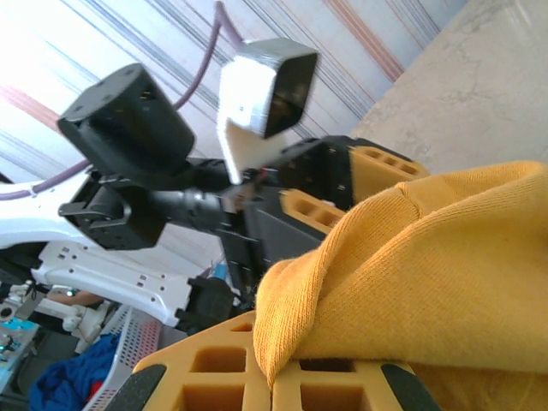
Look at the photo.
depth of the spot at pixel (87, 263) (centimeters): 44.1
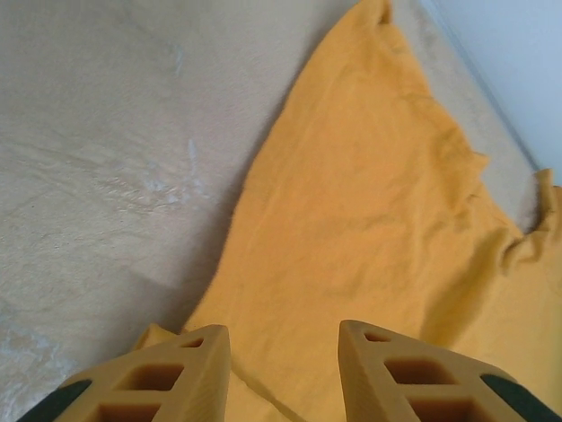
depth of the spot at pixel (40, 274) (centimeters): 13.9
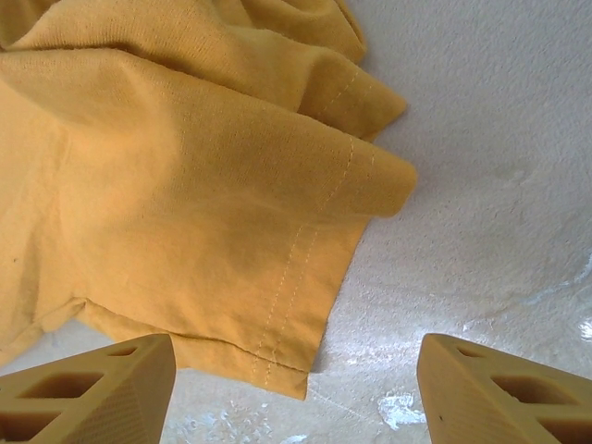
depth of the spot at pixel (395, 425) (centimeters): 13.7
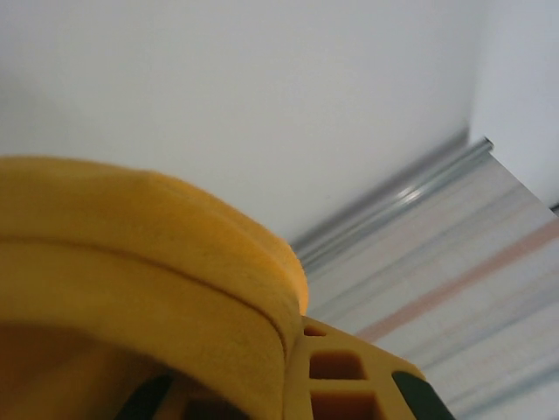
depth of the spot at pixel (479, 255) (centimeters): 79.9
